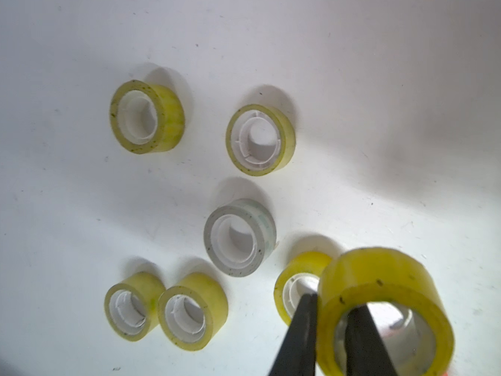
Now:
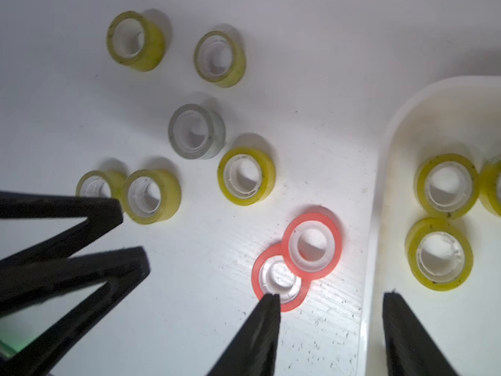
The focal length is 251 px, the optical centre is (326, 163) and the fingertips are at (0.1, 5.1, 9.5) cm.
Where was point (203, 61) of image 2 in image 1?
[238, 144]
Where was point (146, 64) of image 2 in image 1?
[164, 147]
